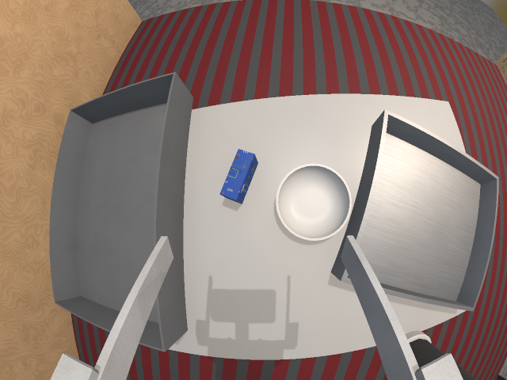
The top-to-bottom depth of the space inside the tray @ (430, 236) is 1.9 in.
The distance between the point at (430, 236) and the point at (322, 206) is 7.8 in.
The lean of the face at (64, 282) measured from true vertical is 0°.
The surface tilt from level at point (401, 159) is 0°.
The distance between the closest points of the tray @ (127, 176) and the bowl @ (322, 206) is 5.6 in.
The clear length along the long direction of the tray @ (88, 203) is 15.7 in.
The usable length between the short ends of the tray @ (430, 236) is 10.5 in.
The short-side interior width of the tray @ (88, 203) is 10.7 in.
